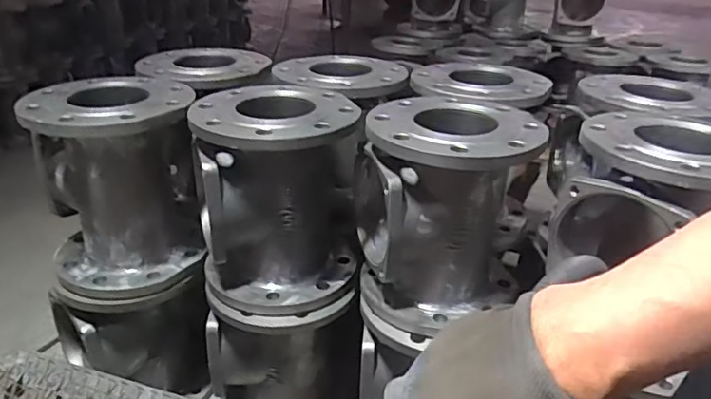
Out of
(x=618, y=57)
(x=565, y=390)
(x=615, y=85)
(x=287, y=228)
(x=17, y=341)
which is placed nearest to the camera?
(x=565, y=390)

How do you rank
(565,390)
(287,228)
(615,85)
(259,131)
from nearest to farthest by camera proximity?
(565,390), (259,131), (287,228), (615,85)

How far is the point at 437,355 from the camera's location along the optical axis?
33.4 cm

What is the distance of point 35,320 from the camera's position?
104.1 centimetres

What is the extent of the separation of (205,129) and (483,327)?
0.437 meters

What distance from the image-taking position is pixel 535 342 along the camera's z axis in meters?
0.301

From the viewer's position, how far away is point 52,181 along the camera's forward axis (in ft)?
2.580

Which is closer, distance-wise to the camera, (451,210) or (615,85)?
(451,210)

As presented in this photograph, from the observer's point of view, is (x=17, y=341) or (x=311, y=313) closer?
(x=311, y=313)

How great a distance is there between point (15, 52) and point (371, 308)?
167.3 centimetres

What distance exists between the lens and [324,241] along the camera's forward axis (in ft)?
2.908

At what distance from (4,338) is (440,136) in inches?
35.44

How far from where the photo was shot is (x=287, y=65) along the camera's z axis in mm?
919

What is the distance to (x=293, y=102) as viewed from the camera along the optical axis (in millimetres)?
745

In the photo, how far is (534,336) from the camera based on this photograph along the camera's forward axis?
0.993 ft

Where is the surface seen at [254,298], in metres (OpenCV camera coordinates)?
(-0.134, 0.132, 0.749)

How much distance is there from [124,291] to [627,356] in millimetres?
662

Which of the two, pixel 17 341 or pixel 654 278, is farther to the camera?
pixel 17 341

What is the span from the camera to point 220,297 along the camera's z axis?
0.762 m

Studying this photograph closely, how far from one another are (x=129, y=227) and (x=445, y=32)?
140.2 centimetres

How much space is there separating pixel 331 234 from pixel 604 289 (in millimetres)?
625

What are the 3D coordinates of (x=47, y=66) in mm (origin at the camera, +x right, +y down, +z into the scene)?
(-1060, -459, 1942)

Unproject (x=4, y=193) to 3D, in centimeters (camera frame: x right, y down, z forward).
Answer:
(-114.6, -2.0, 184.4)
